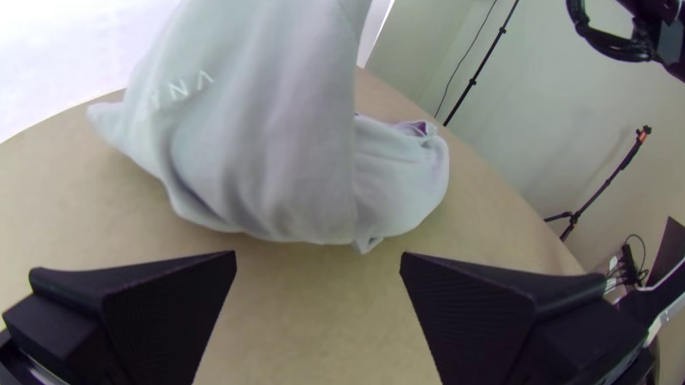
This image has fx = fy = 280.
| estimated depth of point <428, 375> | 18.3 cm. |
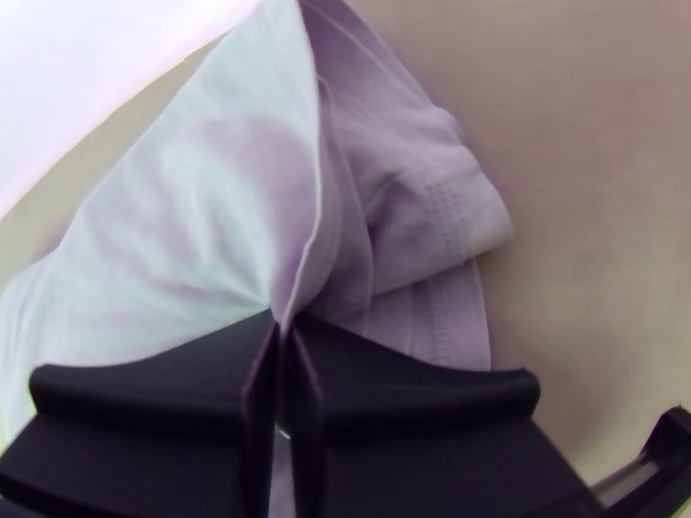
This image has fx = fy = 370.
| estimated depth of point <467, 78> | 10.0 cm. |
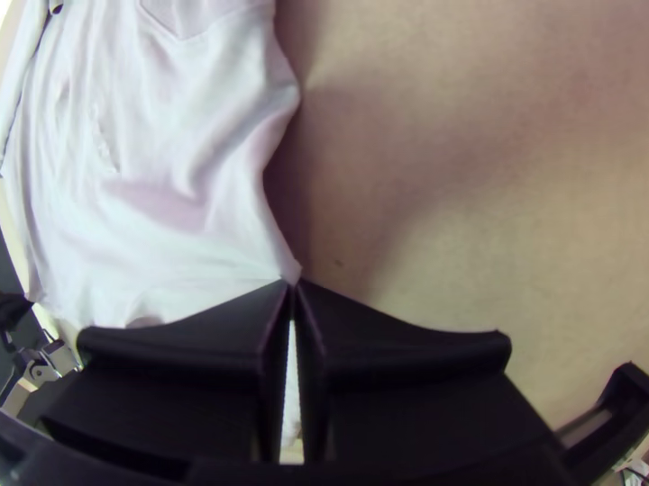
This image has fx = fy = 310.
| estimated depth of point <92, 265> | 22.0 cm. |
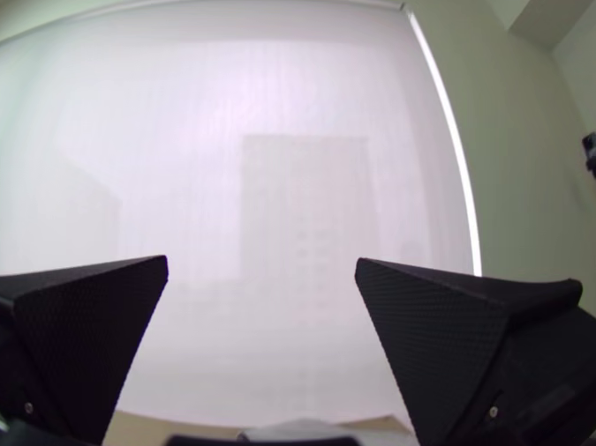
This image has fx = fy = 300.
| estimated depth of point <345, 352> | 60.7 cm. |
